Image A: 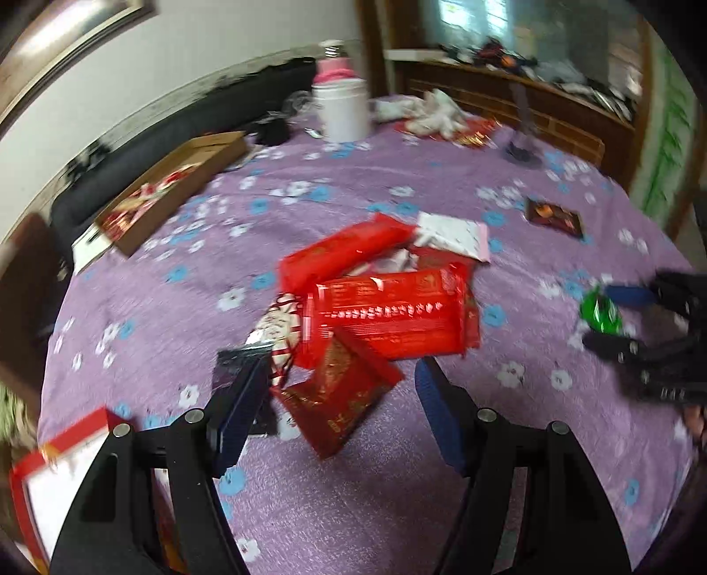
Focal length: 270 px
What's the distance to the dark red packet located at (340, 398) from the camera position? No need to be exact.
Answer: 137 millimeters
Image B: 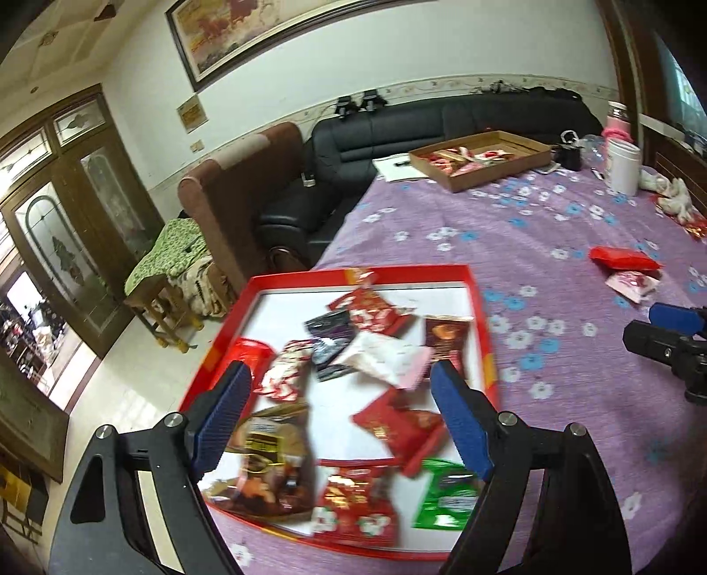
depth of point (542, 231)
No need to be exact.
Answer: 297 millimeters
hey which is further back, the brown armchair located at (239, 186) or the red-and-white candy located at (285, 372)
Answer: The brown armchair
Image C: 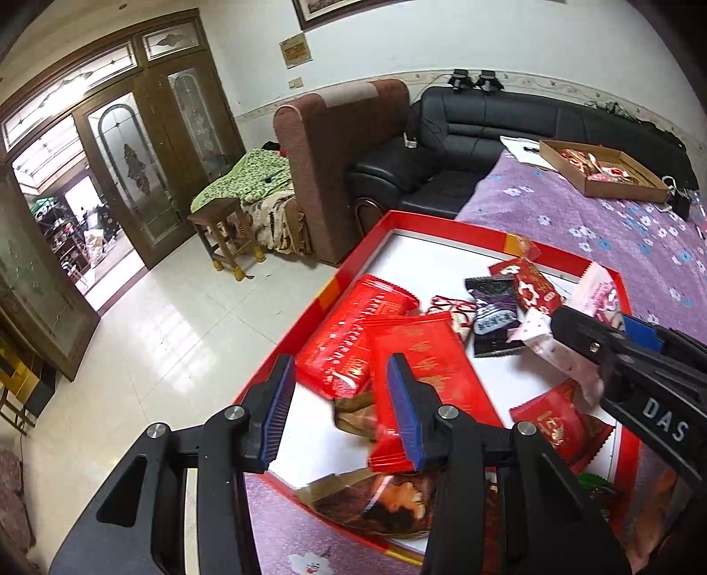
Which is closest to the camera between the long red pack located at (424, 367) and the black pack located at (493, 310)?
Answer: The long red pack
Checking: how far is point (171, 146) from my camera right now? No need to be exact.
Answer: 2096 millimeters
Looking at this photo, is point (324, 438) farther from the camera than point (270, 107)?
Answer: No
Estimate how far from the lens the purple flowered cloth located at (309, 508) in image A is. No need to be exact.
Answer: 115 millimeters
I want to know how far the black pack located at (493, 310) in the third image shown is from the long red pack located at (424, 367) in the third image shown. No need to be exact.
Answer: 83 millimeters
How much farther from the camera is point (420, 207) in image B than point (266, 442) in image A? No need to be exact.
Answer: 280 millimeters
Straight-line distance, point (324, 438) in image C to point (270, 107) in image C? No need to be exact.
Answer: 2892 millimeters
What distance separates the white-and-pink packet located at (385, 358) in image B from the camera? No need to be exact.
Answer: 195 millimeters
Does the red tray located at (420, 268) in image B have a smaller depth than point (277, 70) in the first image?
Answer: Yes
